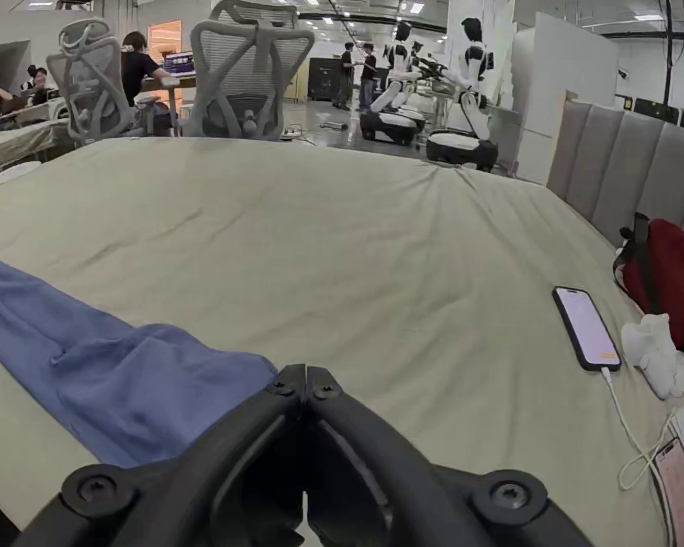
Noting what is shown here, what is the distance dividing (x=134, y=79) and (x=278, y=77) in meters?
1.07

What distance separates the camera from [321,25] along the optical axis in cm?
557.3

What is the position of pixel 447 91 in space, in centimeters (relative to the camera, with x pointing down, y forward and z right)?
(-202.7, 285.4, 126.1)

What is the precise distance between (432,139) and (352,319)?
2.71 m

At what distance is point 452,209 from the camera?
626mm

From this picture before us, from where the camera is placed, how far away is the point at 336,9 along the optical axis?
539.6cm

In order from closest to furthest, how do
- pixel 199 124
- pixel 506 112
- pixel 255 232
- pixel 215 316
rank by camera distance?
pixel 215 316, pixel 255 232, pixel 199 124, pixel 506 112

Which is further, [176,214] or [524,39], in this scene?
[524,39]

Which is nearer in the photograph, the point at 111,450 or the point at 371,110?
the point at 111,450

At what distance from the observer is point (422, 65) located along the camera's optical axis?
2.50 m

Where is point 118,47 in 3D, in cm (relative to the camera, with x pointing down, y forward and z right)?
(-110.2, 88.9, -110.4)

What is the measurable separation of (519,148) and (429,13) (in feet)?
17.91

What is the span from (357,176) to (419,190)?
16.5 cm

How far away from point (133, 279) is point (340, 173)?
1.860 feet

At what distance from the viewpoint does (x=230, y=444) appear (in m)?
0.07

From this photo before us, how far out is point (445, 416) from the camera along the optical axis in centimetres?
24.5

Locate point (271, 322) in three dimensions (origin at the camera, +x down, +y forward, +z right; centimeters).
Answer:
(5.4, 31.3, -7.5)

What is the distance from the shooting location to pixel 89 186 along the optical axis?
55.4 centimetres

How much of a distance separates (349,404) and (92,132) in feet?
6.09

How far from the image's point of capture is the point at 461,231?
0.54 m

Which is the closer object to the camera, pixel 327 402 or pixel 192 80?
pixel 327 402

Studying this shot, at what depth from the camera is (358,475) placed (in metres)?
0.06

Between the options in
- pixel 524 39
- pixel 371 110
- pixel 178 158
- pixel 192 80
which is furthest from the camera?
pixel 371 110
